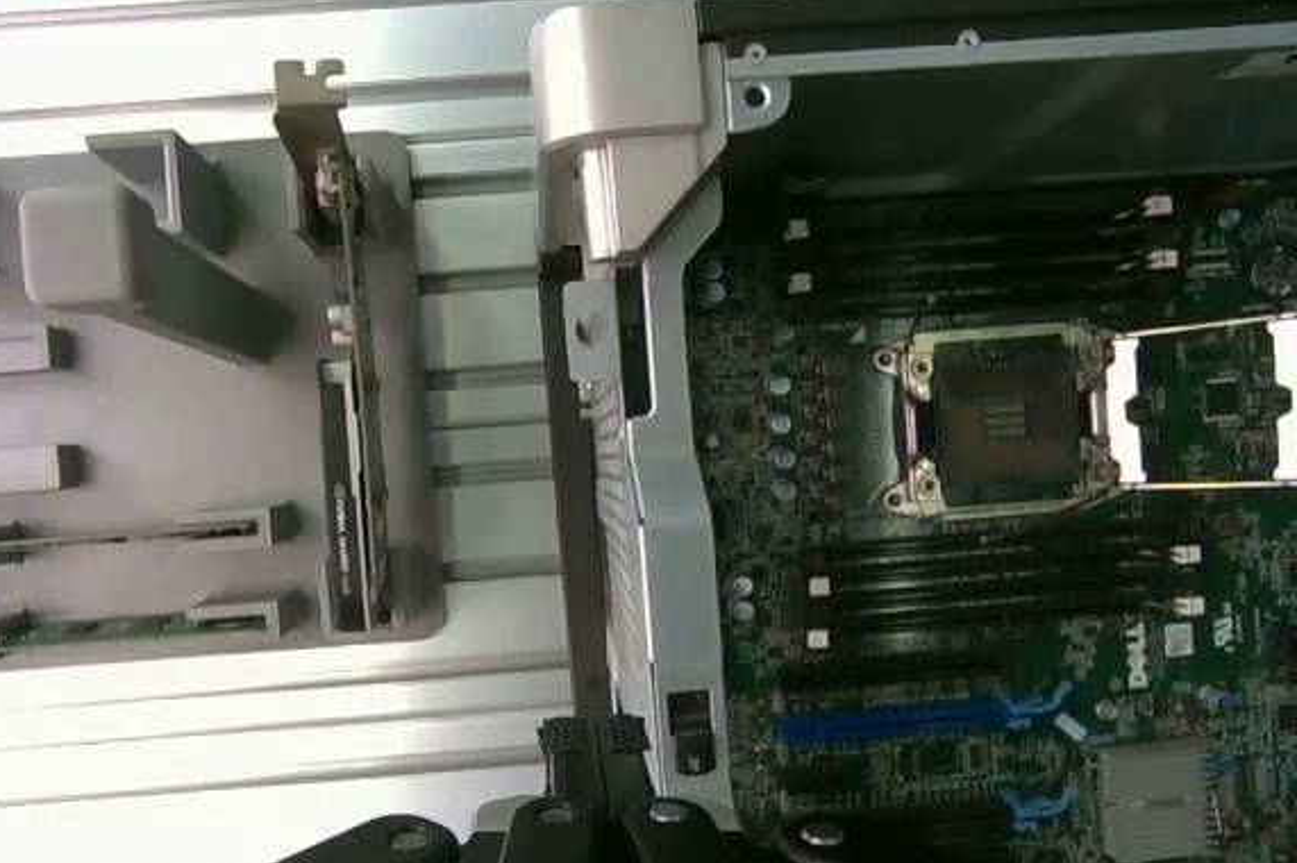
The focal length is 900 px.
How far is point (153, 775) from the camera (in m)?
0.369
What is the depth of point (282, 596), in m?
0.350
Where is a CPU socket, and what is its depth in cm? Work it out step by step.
Pixel: (1002, 405)
Edge pixels: (895, 428), (1104, 414)
Size in the image = sqrt((1104 - 895)^2 + (428 - 414)^2) = 209 px
Real size: about 8.3 cm
Depth = focal length * real size / size in the image = 900 * 8.3 / 209 = 35.7 cm
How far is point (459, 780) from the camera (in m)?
0.372
